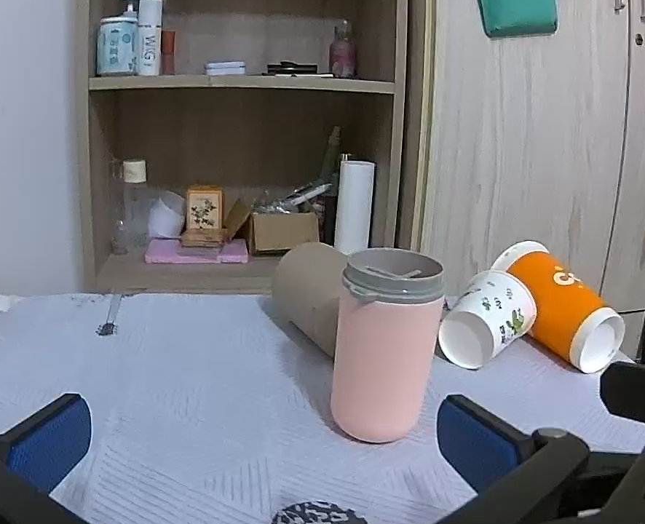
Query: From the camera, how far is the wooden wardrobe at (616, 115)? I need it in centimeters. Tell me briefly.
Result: It's 82.0 centimeters away.
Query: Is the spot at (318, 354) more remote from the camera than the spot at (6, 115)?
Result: No.
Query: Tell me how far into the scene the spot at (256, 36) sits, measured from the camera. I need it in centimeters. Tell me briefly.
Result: Close to 99.4 centimeters.
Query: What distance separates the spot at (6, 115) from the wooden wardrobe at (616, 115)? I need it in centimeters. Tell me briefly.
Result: ~118.9 centimeters
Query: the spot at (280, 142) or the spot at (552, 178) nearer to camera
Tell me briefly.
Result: The spot at (552, 178) is closer to the camera.
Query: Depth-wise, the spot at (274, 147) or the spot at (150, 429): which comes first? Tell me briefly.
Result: The spot at (150, 429) is closer to the camera.
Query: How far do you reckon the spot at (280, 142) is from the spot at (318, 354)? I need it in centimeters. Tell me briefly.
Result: Close to 70.0 centimeters.
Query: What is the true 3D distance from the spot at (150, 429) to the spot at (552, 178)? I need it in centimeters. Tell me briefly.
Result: I get 74.5 centimeters.
